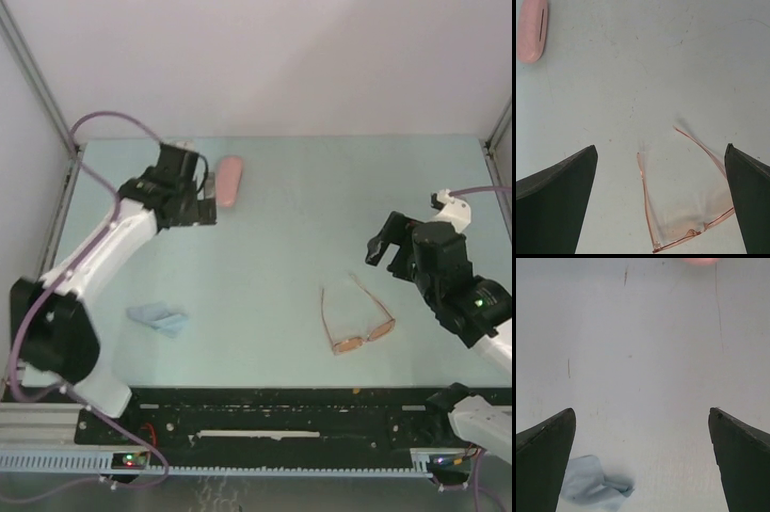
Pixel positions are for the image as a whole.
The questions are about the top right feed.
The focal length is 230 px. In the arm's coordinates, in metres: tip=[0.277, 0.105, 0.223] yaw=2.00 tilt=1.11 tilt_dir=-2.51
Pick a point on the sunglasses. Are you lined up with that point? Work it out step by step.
Sunglasses: pixel (684, 200)
Where the gripper would land if lowered straight down: (711, 161)
Offset right in the picture ≈ -0.044 m
Offset up in the picture ≈ -0.060 m
Picture right, in the arm's axes = (cos(yaw), sin(yaw)) = (cos(2.00), sin(2.00)) = (-0.416, 0.909)
Picture up, in the arm's axes = (-sin(yaw), cos(yaw)) = (-0.909, -0.416)
Move = offset right * picture right + offset up * picture up = -0.044 * (-0.416, 0.909) + (-0.060) * (-0.909, -0.416) = (0.073, -0.015) m
New position = tip + move = (0.277, 0.105) + (0.073, -0.015) = (0.350, 0.090) m
Length of the move = sqrt(0.073^2 + (-0.015)^2) = 0.075 m
Lined up (within 0.02 m)? 0.075 >= 0.02, so no
